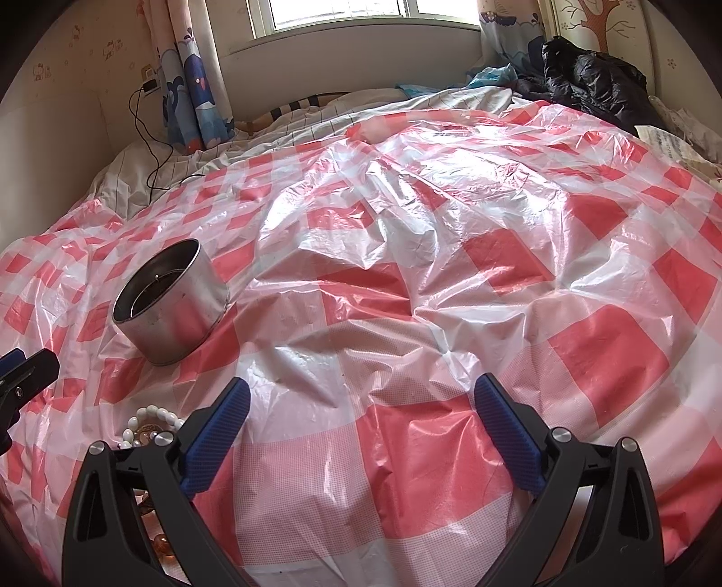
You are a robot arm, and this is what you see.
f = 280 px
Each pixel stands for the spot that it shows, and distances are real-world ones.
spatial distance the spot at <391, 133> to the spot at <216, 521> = 63 centimetres
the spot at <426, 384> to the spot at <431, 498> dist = 5 centimetres
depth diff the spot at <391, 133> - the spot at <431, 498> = 44 centimetres
